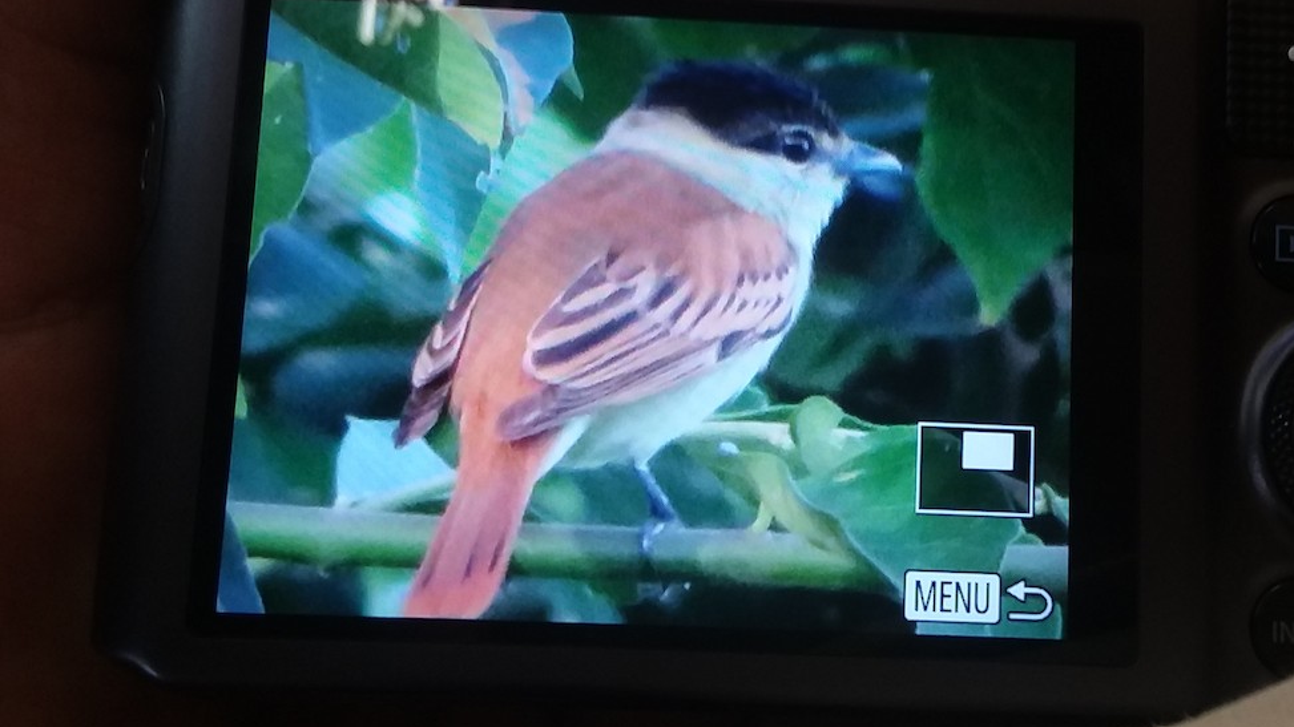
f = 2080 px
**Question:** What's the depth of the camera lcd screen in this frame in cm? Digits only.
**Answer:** 17.0

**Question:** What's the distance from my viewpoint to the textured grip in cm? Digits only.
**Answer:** 17.1

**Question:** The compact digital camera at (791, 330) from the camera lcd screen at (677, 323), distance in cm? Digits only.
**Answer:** 0.9

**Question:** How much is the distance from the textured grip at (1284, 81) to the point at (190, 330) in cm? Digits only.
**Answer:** 9.1

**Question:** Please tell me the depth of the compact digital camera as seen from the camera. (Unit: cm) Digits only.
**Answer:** 16.9

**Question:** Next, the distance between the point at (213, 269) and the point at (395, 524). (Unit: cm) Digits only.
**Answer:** 2.5

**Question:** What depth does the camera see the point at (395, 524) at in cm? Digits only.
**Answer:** 16.7

